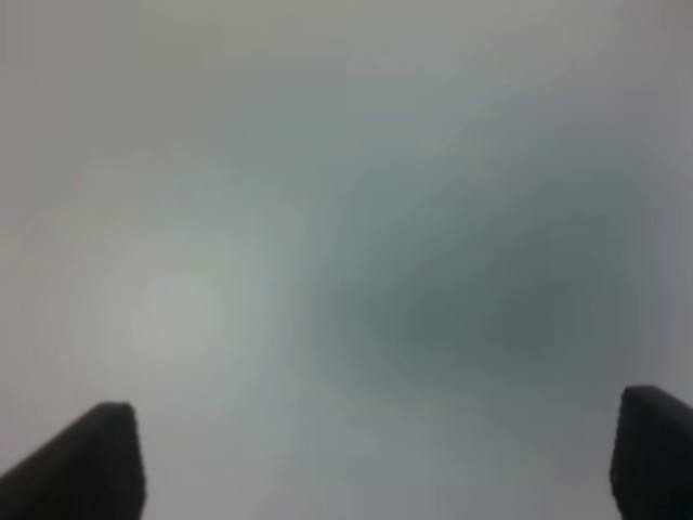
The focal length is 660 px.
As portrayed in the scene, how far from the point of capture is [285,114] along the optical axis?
31.6cm

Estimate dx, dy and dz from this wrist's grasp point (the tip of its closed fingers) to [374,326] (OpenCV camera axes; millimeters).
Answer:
(10, 2, 200)

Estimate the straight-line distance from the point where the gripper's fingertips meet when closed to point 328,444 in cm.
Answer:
20.8

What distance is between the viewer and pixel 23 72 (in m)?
0.31

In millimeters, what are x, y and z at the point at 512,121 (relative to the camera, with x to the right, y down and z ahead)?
(79, -67, 321)

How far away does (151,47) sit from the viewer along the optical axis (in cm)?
31.2

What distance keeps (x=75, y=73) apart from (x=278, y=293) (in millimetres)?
140

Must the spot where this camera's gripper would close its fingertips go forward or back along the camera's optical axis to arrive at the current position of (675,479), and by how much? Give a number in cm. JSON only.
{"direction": "back", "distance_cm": 2.1}

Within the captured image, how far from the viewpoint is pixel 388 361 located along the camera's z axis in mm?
321

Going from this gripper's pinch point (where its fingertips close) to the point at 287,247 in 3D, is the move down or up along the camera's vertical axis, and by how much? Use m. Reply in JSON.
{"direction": "up", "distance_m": 0.036}

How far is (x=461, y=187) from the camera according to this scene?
32.0 centimetres

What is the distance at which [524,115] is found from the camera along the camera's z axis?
321mm

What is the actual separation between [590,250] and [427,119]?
102 mm

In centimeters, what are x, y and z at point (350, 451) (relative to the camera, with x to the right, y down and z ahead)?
(0.1, 9.2, 32.0)

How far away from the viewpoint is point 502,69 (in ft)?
1.05

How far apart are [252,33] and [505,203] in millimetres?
145

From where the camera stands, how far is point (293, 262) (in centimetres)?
31.7

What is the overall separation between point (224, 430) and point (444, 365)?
110 millimetres

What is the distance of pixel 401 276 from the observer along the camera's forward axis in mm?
320

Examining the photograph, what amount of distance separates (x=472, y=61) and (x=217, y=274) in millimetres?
160

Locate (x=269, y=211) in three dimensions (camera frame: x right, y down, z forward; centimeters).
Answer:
(-3.8, -2.4, 31.6)

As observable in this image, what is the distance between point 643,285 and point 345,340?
0.15 m
